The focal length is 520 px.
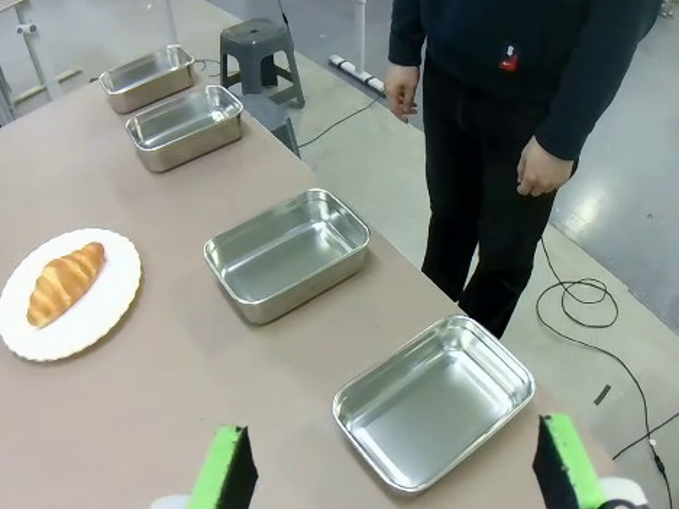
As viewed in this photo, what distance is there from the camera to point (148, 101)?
3.161 ft

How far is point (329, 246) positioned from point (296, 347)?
0.156 meters

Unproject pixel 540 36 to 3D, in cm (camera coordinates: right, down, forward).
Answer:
(28.8, -32.3, 68.1)

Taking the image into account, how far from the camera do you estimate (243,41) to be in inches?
86.96

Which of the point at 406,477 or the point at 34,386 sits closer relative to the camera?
the point at 406,477

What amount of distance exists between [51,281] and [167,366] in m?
0.208

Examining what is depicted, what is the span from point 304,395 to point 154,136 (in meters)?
0.573

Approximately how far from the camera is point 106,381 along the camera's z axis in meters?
0.564

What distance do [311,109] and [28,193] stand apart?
1907mm

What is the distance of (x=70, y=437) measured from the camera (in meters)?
0.514

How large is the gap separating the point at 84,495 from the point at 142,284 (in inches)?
11.32

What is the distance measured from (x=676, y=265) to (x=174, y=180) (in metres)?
1.868

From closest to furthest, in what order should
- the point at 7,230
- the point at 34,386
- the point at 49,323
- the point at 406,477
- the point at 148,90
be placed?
1. the point at 406,477
2. the point at 34,386
3. the point at 49,323
4. the point at 7,230
5. the point at 148,90

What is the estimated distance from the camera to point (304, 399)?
54.4 centimetres

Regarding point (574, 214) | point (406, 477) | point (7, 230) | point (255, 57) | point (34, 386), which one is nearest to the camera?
point (406, 477)

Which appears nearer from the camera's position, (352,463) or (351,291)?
(352,463)

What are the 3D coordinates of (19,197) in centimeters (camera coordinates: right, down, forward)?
(-56.7, -10.9, 80.7)

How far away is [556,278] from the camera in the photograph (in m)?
1.751

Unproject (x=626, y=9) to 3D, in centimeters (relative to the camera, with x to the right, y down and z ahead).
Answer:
(36.7, -32.8, 55.9)

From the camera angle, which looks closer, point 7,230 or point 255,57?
point 7,230

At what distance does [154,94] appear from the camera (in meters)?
0.959

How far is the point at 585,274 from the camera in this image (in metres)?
1.757

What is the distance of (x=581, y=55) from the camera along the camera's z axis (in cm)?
64.2
